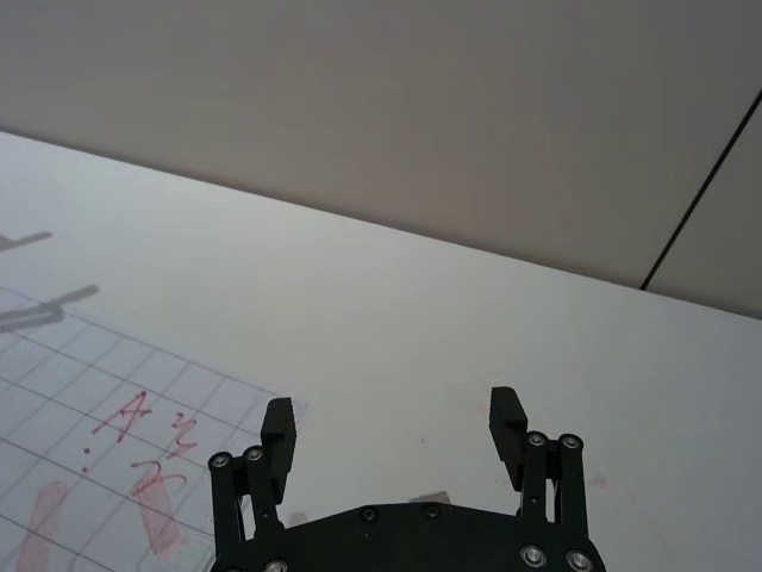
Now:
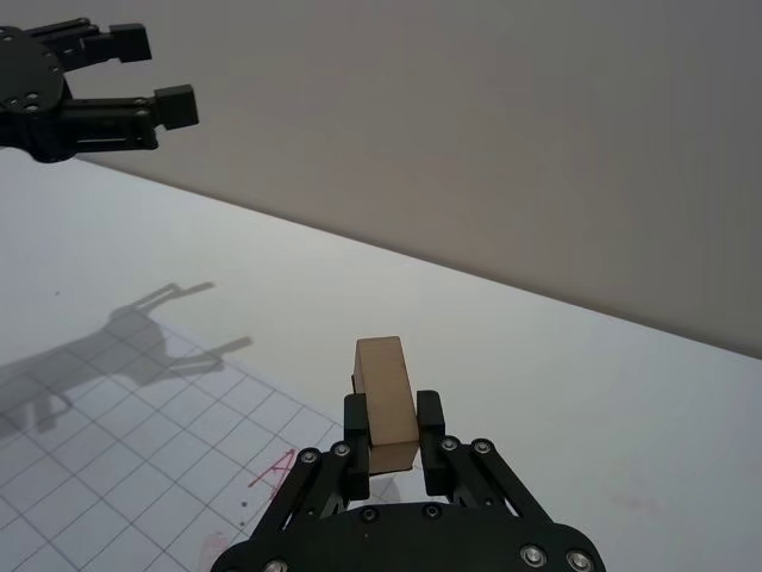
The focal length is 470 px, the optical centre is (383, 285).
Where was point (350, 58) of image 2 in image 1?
out of view
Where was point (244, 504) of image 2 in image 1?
[87, 451]
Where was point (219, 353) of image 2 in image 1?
[58, 304]
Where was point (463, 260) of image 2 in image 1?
[330, 203]
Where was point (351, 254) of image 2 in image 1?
[211, 199]
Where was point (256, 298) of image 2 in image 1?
[102, 246]
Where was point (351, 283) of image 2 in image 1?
[210, 227]
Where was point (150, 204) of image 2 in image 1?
out of view
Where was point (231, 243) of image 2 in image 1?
[73, 192]
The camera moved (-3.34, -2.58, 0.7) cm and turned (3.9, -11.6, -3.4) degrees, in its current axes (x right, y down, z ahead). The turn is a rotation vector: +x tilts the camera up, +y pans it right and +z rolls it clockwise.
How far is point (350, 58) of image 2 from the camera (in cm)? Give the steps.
In image 1: out of view, so can't triangulate
Depth by eye ~ 37.7 cm
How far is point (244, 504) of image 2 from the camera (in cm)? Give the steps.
In image 1: (87, 451)
Lens distortion: small
Without the rotation = (87, 451) rotated by (-3.9, 11.6, 3.4) degrees = (192, 455)
Shift in x = 192 - 244 = -52 px
Pixels from centre = 192 - 383 = -191 px
Depth = (focal length * move right - pixels from centre * move ahead) / shift = (470 * (-3.34) - (-191) * 0.7) / (-52) = (-1569.8 - (-133.7)) / (-52) = -1436.1 / (-52) = 27.6 cm
